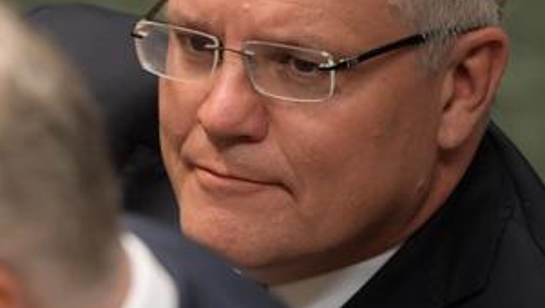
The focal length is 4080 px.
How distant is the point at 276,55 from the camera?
14.4 ft

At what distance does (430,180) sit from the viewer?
462 cm

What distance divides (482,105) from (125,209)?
68 centimetres

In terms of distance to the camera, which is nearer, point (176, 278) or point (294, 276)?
point (176, 278)

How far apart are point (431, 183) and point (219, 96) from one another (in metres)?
0.34

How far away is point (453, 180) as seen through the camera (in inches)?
184

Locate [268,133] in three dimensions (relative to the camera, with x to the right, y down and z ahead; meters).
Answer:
(0.00, -0.02, 4.47)

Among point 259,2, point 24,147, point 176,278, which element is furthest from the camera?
point 259,2

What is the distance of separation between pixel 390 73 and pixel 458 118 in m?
0.17

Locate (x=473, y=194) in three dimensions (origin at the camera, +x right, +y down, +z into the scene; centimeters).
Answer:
(23, 5, 466)

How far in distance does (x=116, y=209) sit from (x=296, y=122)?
1.46 m

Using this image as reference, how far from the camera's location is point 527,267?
4506 millimetres

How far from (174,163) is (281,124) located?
0.75ft

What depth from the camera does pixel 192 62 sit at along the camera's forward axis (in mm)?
4531

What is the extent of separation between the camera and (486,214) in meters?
4.63

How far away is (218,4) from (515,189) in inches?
20.7

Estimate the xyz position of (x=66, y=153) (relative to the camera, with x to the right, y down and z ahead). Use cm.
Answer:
(-14, 0, 284)

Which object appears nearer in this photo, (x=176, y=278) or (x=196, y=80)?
(x=176, y=278)

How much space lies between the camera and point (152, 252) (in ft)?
11.6

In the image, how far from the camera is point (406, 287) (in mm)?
4561

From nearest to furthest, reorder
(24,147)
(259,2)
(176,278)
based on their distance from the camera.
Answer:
(24,147) → (176,278) → (259,2)

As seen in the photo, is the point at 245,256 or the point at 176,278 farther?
the point at 245,256

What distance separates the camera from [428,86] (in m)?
4.48
